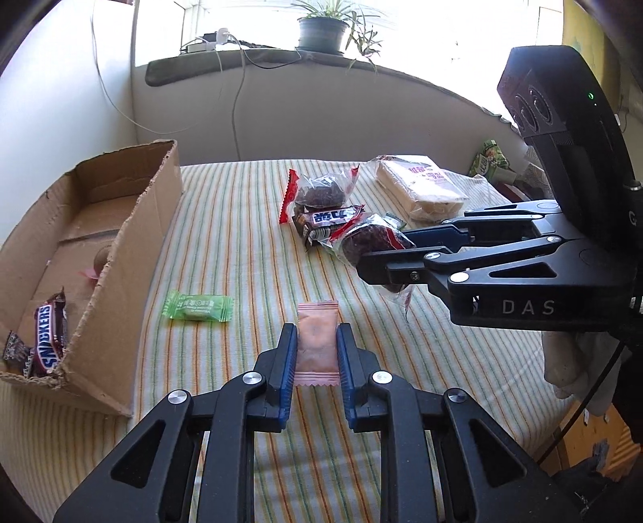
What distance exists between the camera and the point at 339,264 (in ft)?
0.670

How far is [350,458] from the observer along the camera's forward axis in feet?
0.331

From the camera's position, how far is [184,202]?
23.7cm

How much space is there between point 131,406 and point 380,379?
13.5 cm

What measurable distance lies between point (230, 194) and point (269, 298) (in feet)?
0.484

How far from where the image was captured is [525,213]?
0.110 metres

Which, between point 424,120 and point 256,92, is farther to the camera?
point 424,120

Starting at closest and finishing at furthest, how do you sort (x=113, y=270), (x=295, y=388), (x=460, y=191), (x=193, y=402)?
(x=193, y=402), (x=113, y=270), (x=295, y=388), (x=460, y=191)

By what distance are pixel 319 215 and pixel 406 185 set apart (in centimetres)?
12.5

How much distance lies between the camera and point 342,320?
0.539 feet

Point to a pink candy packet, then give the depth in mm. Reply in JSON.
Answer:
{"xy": [317, 342], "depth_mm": 118}

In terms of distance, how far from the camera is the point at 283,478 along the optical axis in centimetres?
9.0

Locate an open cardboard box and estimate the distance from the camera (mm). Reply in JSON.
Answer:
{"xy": [133, 250], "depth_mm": 121}

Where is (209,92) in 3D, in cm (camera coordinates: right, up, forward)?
(-26.8, 44.0, 46.7)

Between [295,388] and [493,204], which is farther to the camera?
[493,204]

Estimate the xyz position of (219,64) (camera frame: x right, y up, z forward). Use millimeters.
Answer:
(-238, 496, 422)

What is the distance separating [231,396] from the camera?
0.068 m

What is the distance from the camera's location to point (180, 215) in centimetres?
22.1

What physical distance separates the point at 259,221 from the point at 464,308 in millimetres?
195
